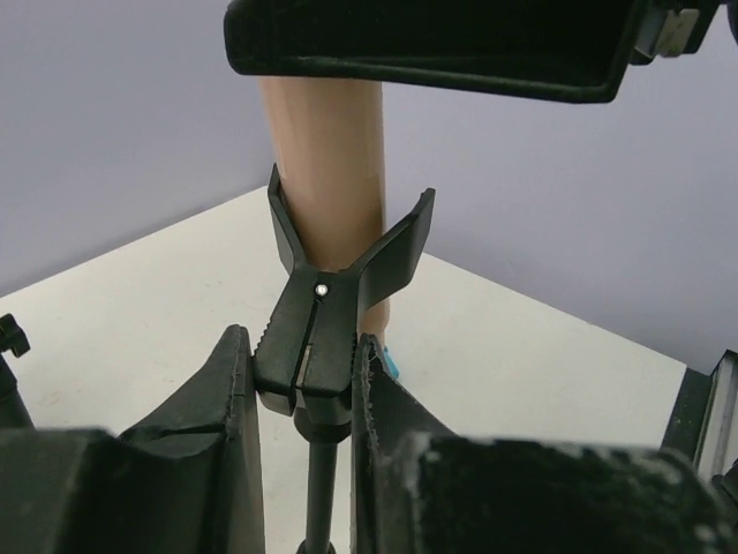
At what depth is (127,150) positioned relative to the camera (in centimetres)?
67.2

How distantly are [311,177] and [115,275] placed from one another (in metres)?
0.613

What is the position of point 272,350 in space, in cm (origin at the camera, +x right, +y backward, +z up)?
(-2.3, -11.5, -1.7)

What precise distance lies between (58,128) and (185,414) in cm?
65.2

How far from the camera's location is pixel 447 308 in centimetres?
65.9

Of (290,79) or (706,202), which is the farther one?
(706,202)

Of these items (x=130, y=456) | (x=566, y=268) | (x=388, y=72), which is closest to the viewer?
(x=130, y=456)

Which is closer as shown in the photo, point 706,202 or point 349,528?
point 349,528

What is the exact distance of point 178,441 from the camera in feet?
0.219

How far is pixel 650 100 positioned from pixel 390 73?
0.572m

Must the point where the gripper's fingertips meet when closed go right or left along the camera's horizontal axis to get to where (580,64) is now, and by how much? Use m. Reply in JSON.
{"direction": "right", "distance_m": 0.058}

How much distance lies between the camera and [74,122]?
1.965ft

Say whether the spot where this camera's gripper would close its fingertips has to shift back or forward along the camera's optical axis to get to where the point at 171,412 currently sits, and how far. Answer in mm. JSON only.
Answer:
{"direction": "back", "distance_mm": 70}

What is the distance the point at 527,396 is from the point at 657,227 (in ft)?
0.871

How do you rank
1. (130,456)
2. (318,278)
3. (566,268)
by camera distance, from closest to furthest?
1. (130,456)
2. (318,278)
3. (566,268)

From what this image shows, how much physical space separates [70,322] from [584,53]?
0.623 metres

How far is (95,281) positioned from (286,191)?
0.603 metres

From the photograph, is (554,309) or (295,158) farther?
(554,309)

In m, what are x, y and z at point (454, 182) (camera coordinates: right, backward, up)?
(0.125, -0.748, 0.138)

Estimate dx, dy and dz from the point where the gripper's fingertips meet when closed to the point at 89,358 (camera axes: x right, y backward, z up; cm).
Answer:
(-29.3, -37.8, -7.1)

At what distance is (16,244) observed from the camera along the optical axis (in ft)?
1.959

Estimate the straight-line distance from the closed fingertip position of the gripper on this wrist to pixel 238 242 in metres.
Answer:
0.629

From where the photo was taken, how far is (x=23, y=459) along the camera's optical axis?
31 millimetres

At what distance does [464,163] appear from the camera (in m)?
0.726

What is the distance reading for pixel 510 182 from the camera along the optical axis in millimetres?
699

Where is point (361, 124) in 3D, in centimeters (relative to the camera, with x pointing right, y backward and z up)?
(-0.2, -13.1, 4.0)

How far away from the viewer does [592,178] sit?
63.7 centimetres
